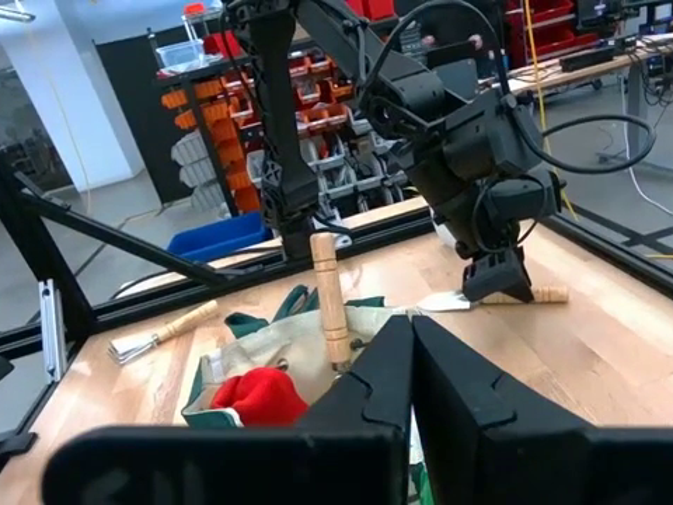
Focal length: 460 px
Of point (142, 70) and point (403, 375), the one with the larger depth is point (142, 70).
A straight line from point (421, 211) to point (403, 375) would be 2.4ft long.
In camera coordinates, point (569, 194) has a depth of 9.3ft.
Point (100, 86) is at a depth of 15.7ft.
Checking point (421, 211) against point (160, 143), the one with less depth is point (421, 211).
The range from the camera to point (133, 103) is 14.4ft.
